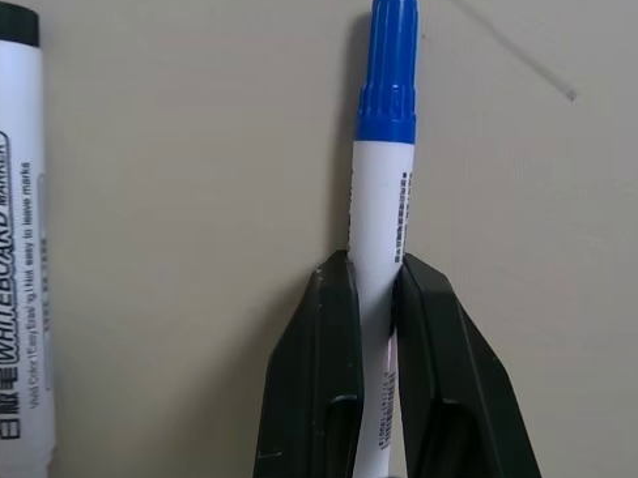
Which of the blue-capped marker at (387, 73) and the spot at pixel (632, 156) is the camera farther from? the spot at pixel (632, 156)
Which of the spot at pixel (335, 306) and the spot at pixel (428, 239) is the camera farther from? the spot at pixel (428, 239)
How far off is the spot at pixel (89, 107) from whoever took this picture? 11.9 cm
Please compute the straight-line distance between the spot at pixel (428, 239) and the blue-capped marker at (387, 73). 4.3 cm
How far is the spot at pixel (451, 260) from where the picture was taken? 13.3 cm
how far between the spot at pixel (335, 306) and the spot at pixel (208, 417) 5.7 cm
